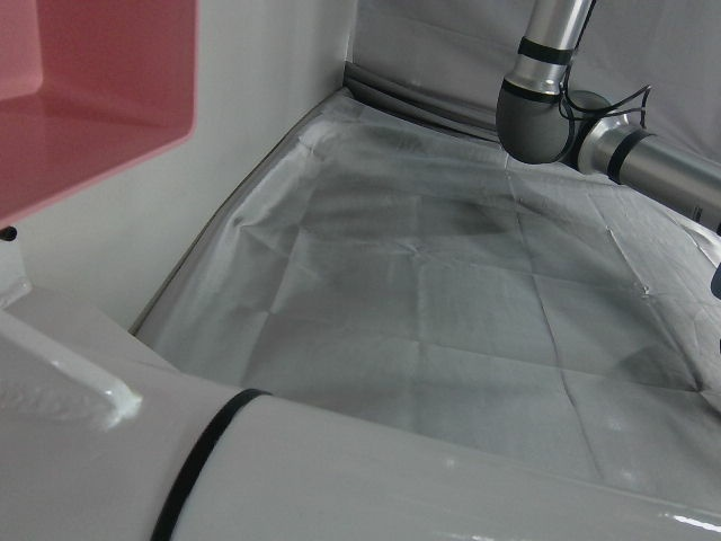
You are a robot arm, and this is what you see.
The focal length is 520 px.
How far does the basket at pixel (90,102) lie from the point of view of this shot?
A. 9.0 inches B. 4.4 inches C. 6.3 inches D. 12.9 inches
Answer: D.
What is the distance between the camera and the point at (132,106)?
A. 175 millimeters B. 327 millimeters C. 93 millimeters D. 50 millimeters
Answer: B.
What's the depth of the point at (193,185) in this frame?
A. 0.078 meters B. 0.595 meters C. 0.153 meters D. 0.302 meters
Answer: B.
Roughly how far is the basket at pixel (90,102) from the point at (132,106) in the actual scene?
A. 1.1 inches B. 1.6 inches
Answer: A.
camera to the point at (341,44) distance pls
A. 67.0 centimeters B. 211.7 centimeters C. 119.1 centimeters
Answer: C.
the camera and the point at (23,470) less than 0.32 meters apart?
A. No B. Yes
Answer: B.
